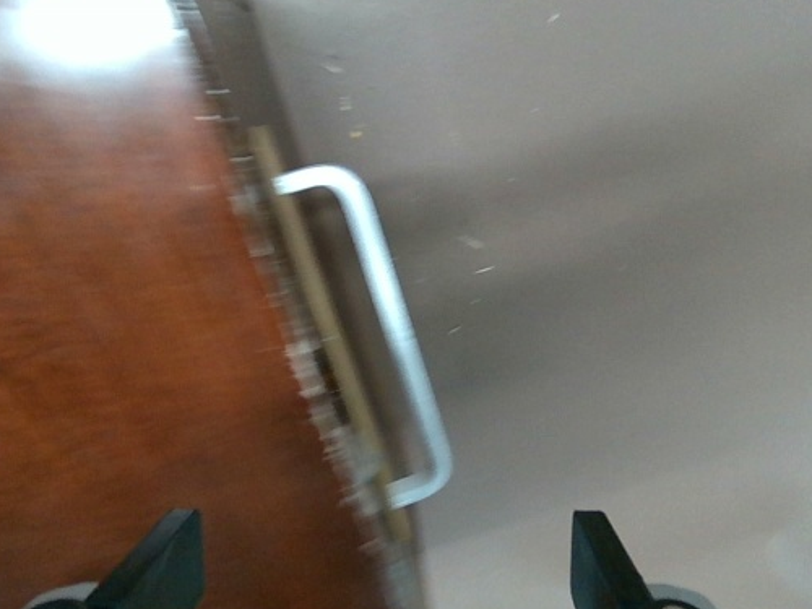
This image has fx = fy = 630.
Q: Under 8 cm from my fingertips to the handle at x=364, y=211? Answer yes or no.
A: No.
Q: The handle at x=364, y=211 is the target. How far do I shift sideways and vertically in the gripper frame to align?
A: 2.0 cm to the left / 9.0 cm up.
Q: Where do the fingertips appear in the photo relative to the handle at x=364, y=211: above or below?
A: Below.
